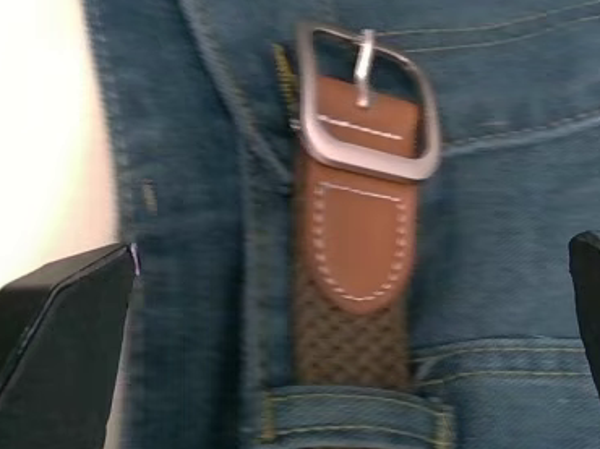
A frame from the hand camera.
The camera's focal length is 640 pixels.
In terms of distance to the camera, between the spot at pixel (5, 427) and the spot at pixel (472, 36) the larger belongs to the spot at pixel (472, 36).
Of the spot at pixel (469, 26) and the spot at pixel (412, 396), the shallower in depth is the spot at pixel (412, 396).
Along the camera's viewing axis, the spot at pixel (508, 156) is 15.0 centimeters out.
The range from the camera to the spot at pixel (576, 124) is 15.2 centimeters.
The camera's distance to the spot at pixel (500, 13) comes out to 16.7 centimeters.
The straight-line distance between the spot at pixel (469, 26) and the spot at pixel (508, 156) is 4.0 centimeters.
